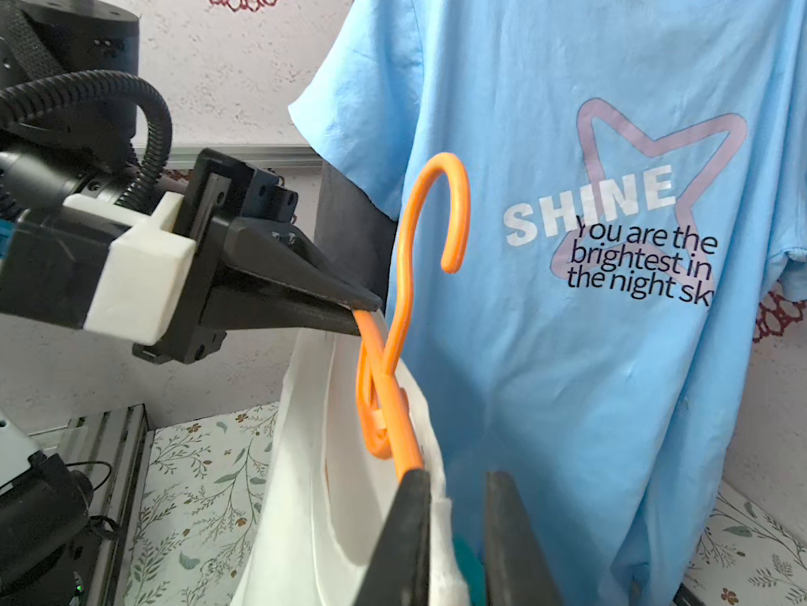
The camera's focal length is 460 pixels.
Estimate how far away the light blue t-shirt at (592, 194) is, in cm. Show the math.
Real size ≈ 38.8 cm
Endpoints: (350, 14), (755, 316)
Apparent size = √((755 − 350)² + (316 − 14)²) = 505 px
Distance from the camera = focal length × real size ÷ apparent size = 460 × 38.8 ÷ 505 = 35.3 cm
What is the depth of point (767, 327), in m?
0.596
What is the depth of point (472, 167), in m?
0.359
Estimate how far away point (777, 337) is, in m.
0.586
